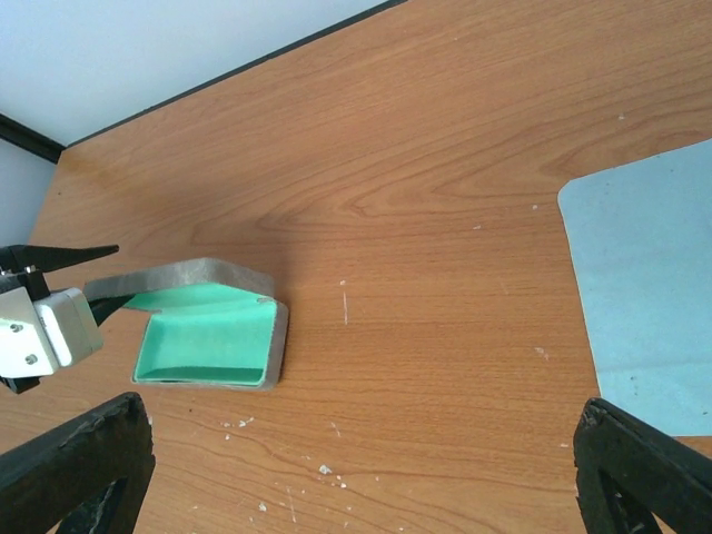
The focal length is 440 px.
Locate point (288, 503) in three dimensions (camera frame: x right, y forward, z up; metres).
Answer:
(-0.043, 0.280, -0.155)

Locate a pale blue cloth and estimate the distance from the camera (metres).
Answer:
(651,289), 0.212 metres

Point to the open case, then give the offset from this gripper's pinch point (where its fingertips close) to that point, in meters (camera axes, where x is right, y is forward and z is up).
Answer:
(213, 335), offset (-0.123, 0.274, -0.027)

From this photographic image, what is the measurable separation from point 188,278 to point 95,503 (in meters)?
0.209

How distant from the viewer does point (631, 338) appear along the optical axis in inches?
8.25

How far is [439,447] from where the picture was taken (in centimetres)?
24.2

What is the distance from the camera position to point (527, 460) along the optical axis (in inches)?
8.52

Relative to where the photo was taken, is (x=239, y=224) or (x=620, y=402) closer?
(x=620, y=402)

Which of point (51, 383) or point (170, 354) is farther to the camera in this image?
point (51, 383)

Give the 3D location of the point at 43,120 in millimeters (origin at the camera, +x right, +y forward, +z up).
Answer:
(-502, 693, 232)

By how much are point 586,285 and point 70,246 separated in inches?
24.40

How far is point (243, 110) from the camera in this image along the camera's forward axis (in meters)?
0.462

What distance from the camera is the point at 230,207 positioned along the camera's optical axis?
0.418 m

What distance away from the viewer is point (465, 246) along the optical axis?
10.76 inches

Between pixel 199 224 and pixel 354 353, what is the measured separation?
0.772 feet

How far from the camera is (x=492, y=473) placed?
223mm

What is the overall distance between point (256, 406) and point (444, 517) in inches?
6.08

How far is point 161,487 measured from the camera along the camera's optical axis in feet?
1.132

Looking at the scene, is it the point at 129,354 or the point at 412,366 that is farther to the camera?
the point at 129,354
